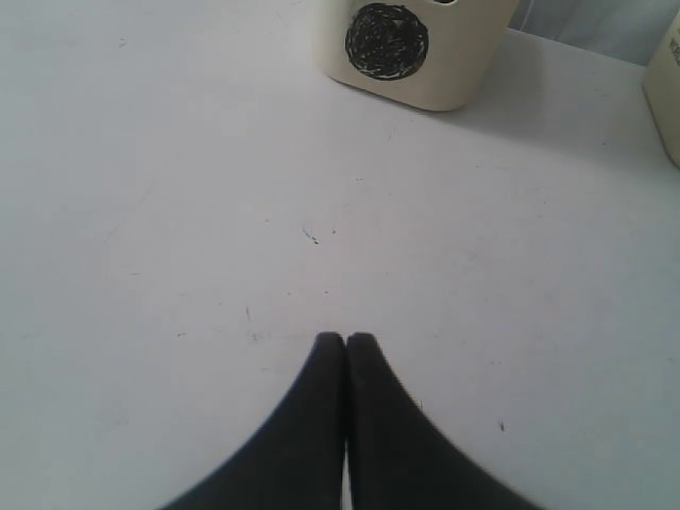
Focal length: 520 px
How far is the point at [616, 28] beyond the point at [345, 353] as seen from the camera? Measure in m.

Close to 0.428 m.

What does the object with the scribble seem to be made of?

It seems to be made of smooth, cream-coloured plastic.

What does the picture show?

A scuffed, pale surface with a cream object bearing a black scribbled circle at the top, part of another cream object at the right edge, and dark gripper fingers at the bottom.

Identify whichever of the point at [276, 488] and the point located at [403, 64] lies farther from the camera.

The point located at [403, 64], it's more distant.

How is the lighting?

Soft and fairly dim

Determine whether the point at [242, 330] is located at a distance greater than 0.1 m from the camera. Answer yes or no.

Yes

